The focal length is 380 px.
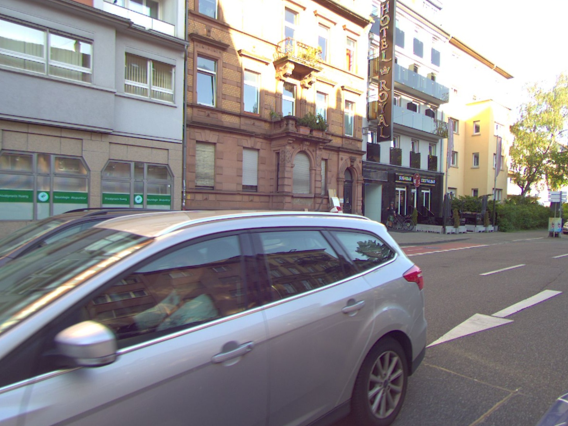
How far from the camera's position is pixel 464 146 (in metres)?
35.4

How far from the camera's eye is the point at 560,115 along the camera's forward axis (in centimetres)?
3377

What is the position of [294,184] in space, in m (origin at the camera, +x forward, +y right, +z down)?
(19.98, 0.51, -1.42)

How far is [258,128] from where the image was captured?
19.2 m

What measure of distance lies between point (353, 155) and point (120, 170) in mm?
14065

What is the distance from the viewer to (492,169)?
34.5 m

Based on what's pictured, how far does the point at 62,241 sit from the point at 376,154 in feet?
83.8

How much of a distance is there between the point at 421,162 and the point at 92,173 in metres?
24.1

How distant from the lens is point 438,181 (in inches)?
1264

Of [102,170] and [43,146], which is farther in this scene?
[102,170]

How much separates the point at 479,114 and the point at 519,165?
10.1 meters

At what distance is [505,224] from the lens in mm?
29873

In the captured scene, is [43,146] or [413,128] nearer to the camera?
[43,146]

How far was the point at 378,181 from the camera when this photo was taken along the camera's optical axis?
2642cm

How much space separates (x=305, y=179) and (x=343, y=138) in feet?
16.5

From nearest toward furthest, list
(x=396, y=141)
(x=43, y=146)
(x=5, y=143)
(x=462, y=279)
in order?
(x=462, y=279), (x=5, y=143), (x=43, y=146), (x=396, y=141)

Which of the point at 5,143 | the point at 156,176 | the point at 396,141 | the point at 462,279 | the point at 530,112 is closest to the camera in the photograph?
the point at 462,279

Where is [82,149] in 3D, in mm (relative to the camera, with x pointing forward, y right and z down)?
(13647, -7405, -2249)

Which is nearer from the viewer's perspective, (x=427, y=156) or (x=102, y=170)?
(x=102, y=170)

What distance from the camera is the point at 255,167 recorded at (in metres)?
19.5

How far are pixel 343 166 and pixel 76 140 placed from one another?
1511 centimetres

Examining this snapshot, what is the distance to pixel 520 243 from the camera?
18.3m

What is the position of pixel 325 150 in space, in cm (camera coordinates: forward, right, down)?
(2277, 239, -353)
